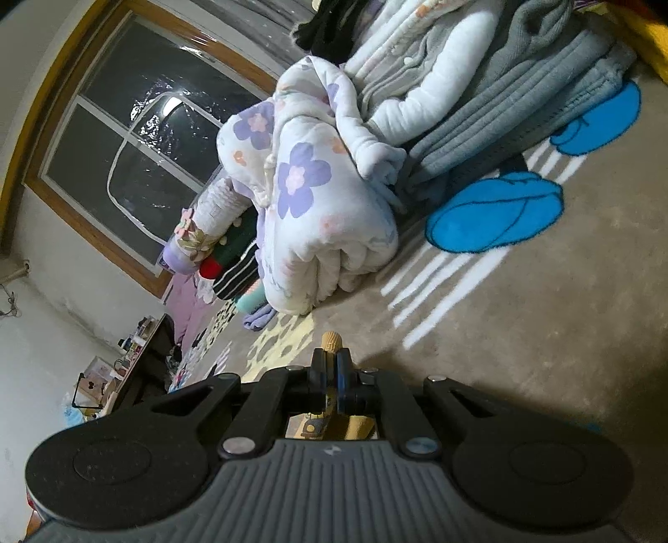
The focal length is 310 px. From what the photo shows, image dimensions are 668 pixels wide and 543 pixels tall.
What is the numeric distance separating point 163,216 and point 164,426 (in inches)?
74.43

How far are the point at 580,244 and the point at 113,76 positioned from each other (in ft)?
7.396

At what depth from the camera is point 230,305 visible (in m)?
0.855

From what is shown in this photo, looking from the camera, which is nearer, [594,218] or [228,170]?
[594,218]

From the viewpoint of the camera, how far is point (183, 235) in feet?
1.188

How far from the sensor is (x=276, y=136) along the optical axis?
8.90 inches

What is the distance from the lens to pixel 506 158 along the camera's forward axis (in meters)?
0.193

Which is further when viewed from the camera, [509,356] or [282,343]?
[282,343]

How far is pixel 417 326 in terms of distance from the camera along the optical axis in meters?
0.163

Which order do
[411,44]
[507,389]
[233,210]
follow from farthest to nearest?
1. [233,210]
2. [411,44]
3. [507,389]

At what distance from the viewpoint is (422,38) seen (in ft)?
0.575

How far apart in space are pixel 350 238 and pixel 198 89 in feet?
5.767

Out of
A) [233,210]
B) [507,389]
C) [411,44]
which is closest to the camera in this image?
[507,389]

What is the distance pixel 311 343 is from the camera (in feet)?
0.855

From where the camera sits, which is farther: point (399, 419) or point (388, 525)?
point (399, 419)

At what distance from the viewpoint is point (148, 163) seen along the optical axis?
1.503m

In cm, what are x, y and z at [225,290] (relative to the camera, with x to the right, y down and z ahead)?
(-14.7, 1.1, 41.9)

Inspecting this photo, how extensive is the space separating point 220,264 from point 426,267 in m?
0.296

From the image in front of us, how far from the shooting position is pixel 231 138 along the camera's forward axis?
0.272m

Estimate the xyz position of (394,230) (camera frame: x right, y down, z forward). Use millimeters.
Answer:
(46, -37, 218)

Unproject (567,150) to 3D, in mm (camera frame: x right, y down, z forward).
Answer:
(147, -82, 138)

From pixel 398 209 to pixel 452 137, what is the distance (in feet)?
0.256

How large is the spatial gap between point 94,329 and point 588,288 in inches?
105.80
